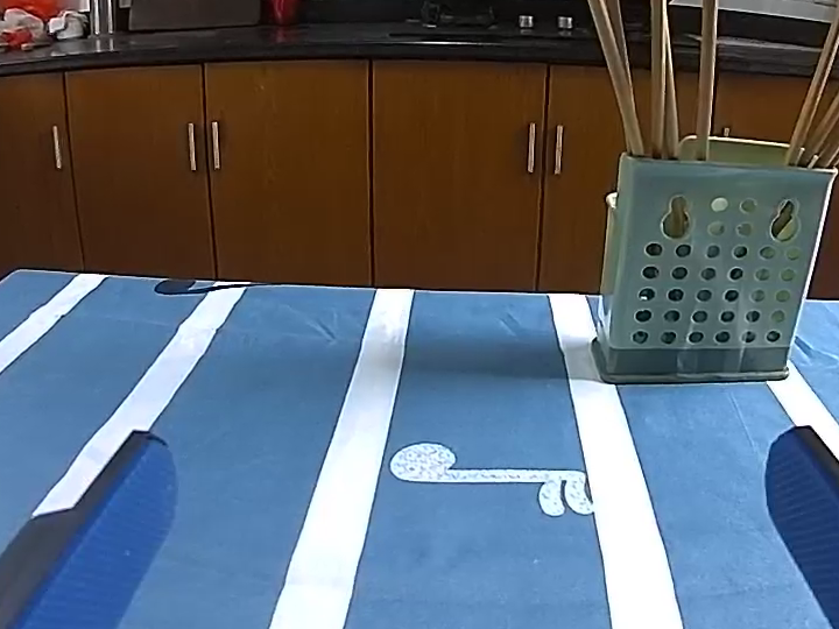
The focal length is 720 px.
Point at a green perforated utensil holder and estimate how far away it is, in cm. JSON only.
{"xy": [712, 245], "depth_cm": 40.5}
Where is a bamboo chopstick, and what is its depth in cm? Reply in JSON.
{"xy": [622, 61], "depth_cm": 35.1}
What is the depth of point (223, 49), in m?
1.491
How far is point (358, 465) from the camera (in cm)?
34.7
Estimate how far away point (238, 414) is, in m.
0.384
